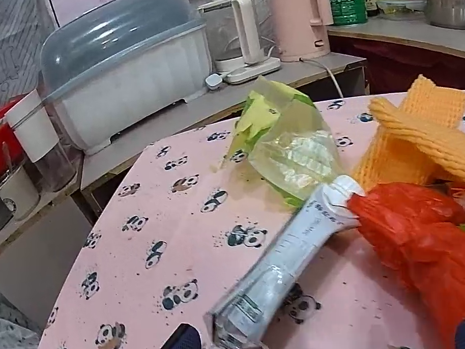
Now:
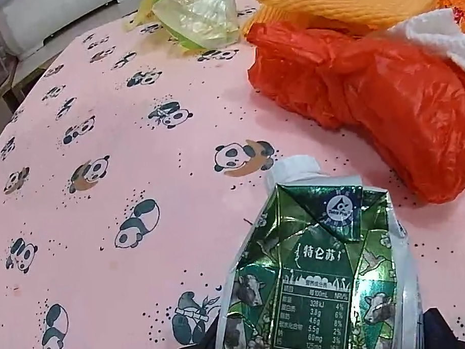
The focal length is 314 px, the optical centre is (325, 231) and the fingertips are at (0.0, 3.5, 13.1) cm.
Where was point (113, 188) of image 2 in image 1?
out of view
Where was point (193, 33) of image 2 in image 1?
[298, 189]
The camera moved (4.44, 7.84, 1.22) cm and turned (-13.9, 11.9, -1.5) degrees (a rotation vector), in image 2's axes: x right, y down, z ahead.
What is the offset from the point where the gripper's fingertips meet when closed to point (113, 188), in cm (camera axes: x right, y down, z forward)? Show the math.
Match in image 1: out of view, so can't triangulate
Estimated depth ≈ 16.1 cm
Right of the camera ≈ -13.1 cm
Down from the camera ≈ -2.6 cm
Offset = (right, down, depth) - fingertips = (-13.1, -2.6, 16.1) - (0.0, 3.5, 13.1) = (-13.1, -6.1, 3.0) cm
Between the fingers? no
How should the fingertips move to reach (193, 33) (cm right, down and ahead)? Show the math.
Match in image 1: (298, 189)
Lens distortion: too large to triangulate
Estimated depth ≈ 21.7 cm
Right of the camera ≈ -11.6 cm
Down from the camera ≈ -17.3 cm
Offset = (right, down, depth) - fingertips = (-11.6, -17.3, 21.7) - (0.0, 3.5, 13.1) = (-11.6, -20.8, 8.6) cm
Between the fingers? no
